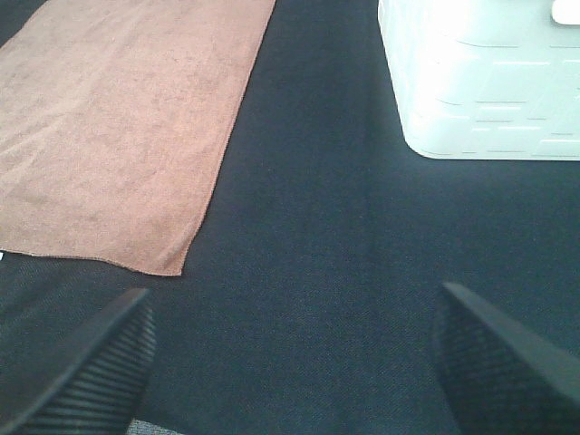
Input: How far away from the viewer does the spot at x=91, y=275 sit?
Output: approximately 387 mm
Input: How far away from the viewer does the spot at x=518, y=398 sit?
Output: approximately 81 mm
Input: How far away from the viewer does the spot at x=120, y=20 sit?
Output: approximately 635 mm
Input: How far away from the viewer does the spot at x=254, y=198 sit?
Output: approximately 443 mm
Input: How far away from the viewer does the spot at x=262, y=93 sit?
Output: approximately 544 mm
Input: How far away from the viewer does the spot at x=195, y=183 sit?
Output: approximately 455 mm
